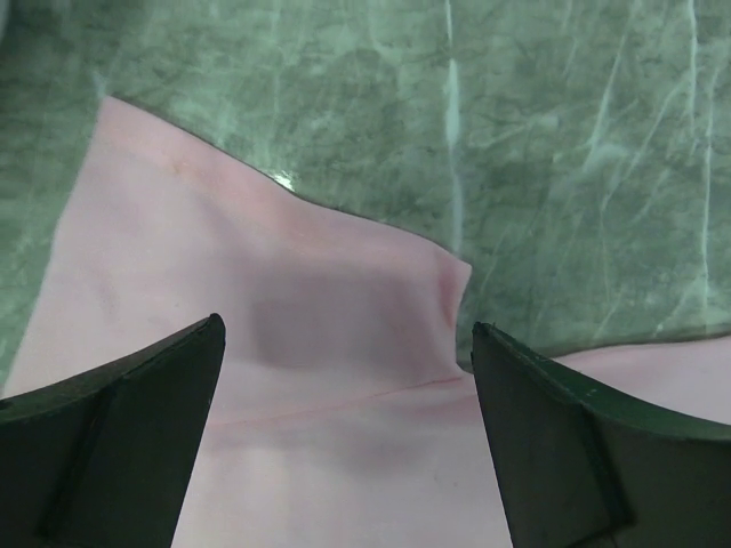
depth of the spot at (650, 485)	5.7 centimeters
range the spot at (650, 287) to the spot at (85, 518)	21.0 centimeters
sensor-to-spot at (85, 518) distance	7.8 centimeters
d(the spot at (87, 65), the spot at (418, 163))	12.6 centimeters
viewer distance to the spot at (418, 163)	17.5 centimeters
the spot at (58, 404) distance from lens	7.7 centimeters
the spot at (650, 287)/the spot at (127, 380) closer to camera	the spot at (127, 380)
